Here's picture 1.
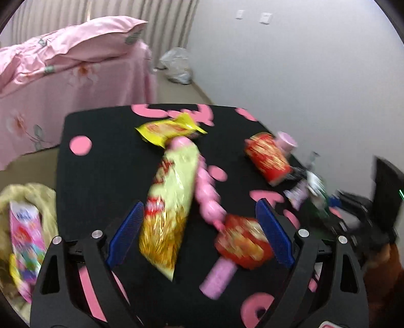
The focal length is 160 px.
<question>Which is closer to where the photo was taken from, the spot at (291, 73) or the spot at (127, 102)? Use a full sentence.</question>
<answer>Of the spot at (291, 73) and the spot at (127, 102), the camera is closer to the spot at (127, 102).</answer>
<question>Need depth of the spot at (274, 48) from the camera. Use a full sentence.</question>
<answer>From the lens, the spot at (274, 48) is about 682mm away.</answer>
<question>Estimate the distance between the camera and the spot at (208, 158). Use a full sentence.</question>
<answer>The estimated depth of the spot at (208, 158) from the camera is 275mm.</answer>
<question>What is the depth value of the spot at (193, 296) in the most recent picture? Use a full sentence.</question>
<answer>The spot at (193, 296) in the most recent picture sits 120mm from the camera.</answer>
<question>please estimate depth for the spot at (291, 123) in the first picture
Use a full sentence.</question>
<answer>The depth at the spot at (291, 123) in the first picture is 750mm.</answer>
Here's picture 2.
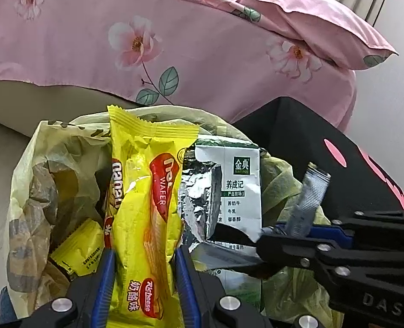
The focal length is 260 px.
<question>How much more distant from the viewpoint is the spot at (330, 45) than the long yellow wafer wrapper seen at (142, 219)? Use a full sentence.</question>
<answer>The additional distance from the camera to the spot at (330, 45), beyond the long yellow wafer wrapper seen at (142, 219), is 308mm.</answer>
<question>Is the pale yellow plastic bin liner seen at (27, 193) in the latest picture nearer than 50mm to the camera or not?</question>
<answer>no</answer>
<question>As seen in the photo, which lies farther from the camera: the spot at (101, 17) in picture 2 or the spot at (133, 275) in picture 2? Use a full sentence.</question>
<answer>Of the spot at (101, 17) in picture 2 and the spot at (133, 275) in picture 2, the more remote from the camera is the spot at (101, 17) in picture 2.</answer>
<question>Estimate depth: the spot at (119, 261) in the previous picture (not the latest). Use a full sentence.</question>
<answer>From where the picture was taken, the spot at (119, 261) in the previous picture (not the latest) is about 63mm away.</answer>
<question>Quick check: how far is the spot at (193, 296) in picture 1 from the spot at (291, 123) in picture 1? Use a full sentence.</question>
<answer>The spot at (193, 296) in picture 1 and the spot at (291, 123) in picture 1 sit about 884mm from each other.</answer>
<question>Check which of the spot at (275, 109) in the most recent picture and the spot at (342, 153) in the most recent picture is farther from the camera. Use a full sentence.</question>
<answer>Of the spot at (275, 109) in the most recent picture and the spot at (342, 153) in the most recent picture, the more distant from the viewpoint is the spot at (275, 109) in the most recent picture.</answer>
